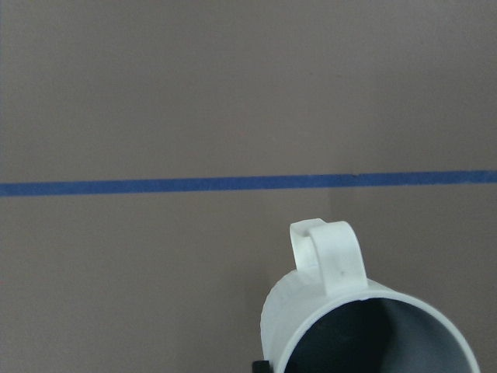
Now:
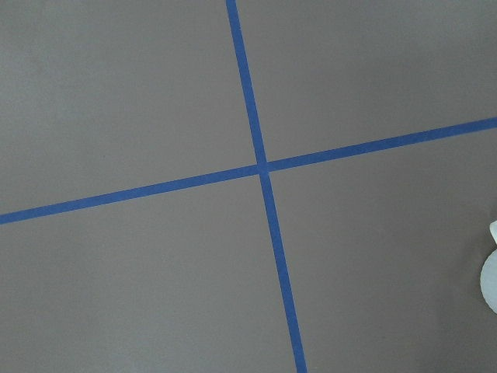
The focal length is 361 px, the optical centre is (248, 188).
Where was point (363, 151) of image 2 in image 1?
[127, 189]
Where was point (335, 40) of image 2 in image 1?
[117, 37]
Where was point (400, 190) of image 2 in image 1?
[164, 249]
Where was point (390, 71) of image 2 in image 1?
[181, 91]
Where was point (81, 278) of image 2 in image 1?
out of view
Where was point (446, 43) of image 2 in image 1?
[256, 69]
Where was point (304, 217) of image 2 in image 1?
[33, 265]
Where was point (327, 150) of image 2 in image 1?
[80, 180]
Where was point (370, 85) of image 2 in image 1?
[152, 104]
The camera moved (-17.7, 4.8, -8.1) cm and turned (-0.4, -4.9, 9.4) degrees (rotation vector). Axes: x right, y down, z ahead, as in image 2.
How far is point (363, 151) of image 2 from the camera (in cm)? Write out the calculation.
Match in image 1: (127, 189)
Lens distortion: small
Corrected for the turn = (127, 189) rotated by (0.4, 4.9, -9.4) degrees = (162, 203)
Disparity in x = 162 − 363 = -201 px
Pixels from centre = 162 − 248 = -86 px
Depth = (focal length × move right − pixels from centre × move ahead) ÷ disparity = (361 × (-17.7) − (-86) × (-8.1)) ÷ (-201) = (-6389.7 − 696.6) ÷ (-201) = -7086.3 ÷ (-201) = 35.3 cm
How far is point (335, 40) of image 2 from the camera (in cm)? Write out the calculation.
Match in image 1: (117, 37)
Lens distortion: small
Corrected for the turn = (117, 37) rotated by (0.4, 4.9, -9.4) degrees = (128, 59)
Disparity in x = 128 − 335 = -207 px
Pixels from centre = 128 − 248 = -120 px
Depth = (focal length × move right − pixels from centre × move ahead) ÷ disparity = (361 × (-17.7) − (-120) × (-8.1)) ÷ (-207) = (-6389.7 − 972) ÷ (-207) = -7361.7 ÷ (-207) = 35.6 cm
